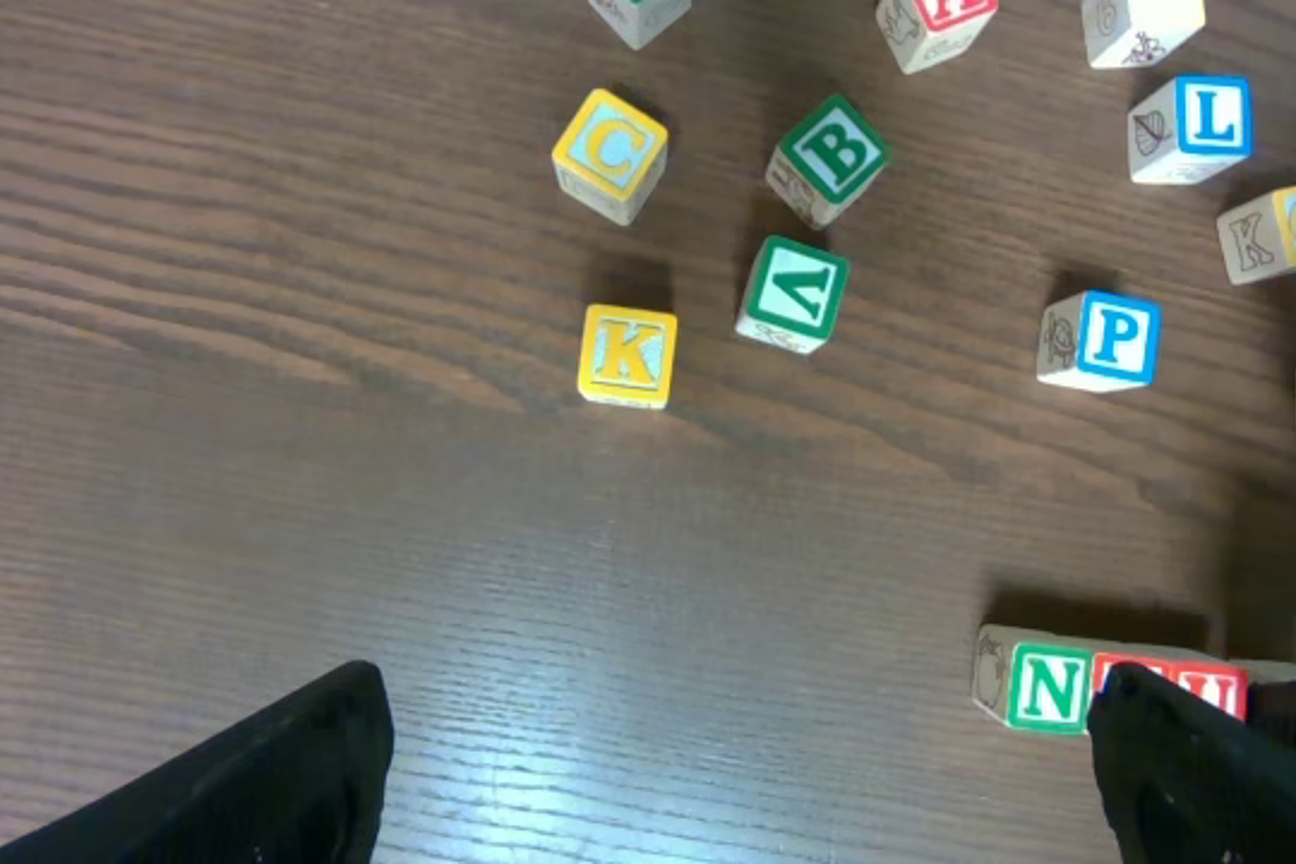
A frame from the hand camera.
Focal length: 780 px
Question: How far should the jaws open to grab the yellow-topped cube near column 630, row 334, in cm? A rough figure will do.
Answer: 3

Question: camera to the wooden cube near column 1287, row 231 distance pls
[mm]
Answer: 289

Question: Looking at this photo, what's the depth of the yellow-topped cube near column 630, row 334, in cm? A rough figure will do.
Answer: 26

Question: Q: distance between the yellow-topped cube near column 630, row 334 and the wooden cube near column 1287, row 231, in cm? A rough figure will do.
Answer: 25

